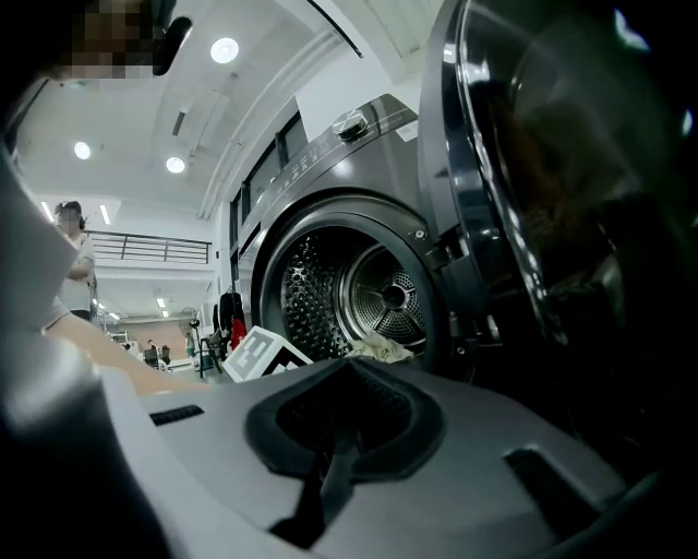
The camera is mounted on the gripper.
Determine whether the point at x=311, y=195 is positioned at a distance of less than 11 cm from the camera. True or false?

False

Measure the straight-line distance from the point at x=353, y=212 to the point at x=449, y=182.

roughly 16.1 cm

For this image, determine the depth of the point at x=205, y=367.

About 245.4 cm.

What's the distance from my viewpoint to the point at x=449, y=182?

I'd estimate 9.9 cm.

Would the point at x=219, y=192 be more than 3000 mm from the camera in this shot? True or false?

True

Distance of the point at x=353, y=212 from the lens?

Approximately 24.2 cm.

